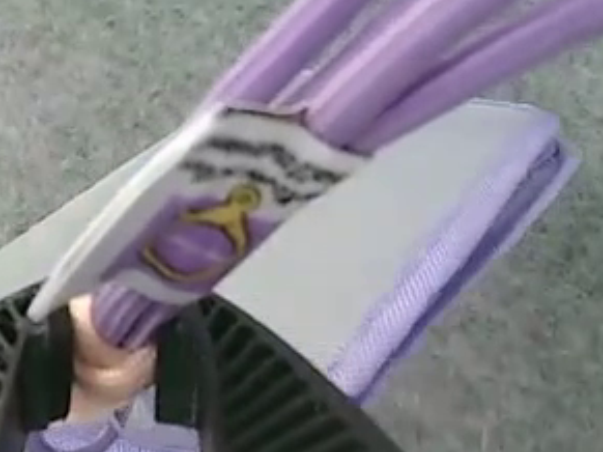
- more remote of the spot at pixel [374, 411] and the spot at pixel [133, 287]: The spot at pixel [374, 411].
- the spot at pixel [52, 357] camera distance: 0.12 metres.
- the spot at pixel [231, 440] vs the spot at pixel [25, 222] nearer: The spot at pixel [231, 440].
- shallower of the spot at pixel [392, 106] and the spot at pixel [133, 123]: The spot at pixel [392, 106].
